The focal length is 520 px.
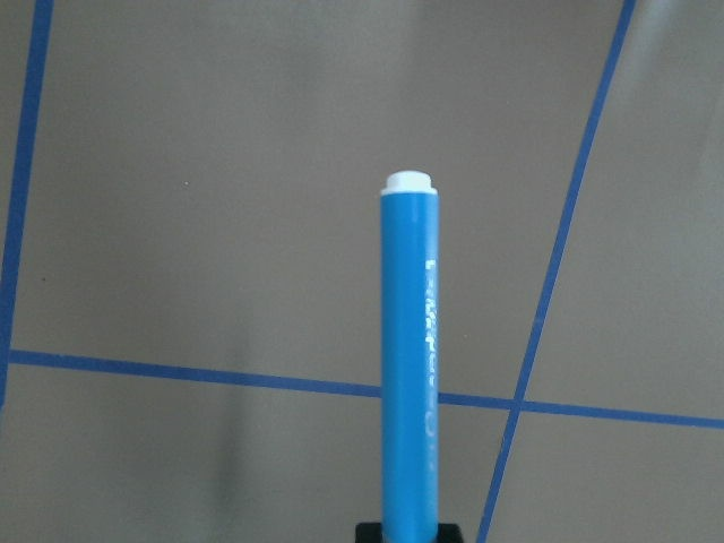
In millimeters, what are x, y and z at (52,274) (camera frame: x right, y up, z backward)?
(-211, -3, -355)

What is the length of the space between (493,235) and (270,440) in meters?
0.24

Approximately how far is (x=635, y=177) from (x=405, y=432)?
15.61 inches

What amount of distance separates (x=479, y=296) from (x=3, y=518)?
0.40 meters

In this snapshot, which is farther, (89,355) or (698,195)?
(698,195)

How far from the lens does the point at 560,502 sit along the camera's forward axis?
0.50 meters

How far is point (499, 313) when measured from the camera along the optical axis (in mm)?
440

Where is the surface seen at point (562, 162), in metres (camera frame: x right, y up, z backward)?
(0.164, 0.088, -0.426)

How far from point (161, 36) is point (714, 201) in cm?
47.5

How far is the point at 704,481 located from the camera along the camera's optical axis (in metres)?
0.54

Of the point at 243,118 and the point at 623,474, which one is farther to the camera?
the point at 623,474

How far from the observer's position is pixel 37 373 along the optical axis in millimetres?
365

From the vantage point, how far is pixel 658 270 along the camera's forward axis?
469 mm

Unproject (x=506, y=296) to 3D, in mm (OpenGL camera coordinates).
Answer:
(121, -23, -439)

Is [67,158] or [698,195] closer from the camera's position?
[67,158]

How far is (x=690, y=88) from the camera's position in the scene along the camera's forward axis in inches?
17.29

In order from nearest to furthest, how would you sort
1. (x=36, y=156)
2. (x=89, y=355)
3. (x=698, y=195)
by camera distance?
1. (x=36, y=156)
2. (x=89, y=355)
3. (x=698, y=195)

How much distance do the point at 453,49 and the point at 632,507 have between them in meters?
0.47

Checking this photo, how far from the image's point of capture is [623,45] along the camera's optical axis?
1.369 ft

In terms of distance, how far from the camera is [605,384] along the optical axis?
0.48 meters

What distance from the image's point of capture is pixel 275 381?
406 millimetres

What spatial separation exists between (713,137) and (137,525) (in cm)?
57.7

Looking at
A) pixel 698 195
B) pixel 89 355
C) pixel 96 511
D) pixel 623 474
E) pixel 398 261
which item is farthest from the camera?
pixel 623 474
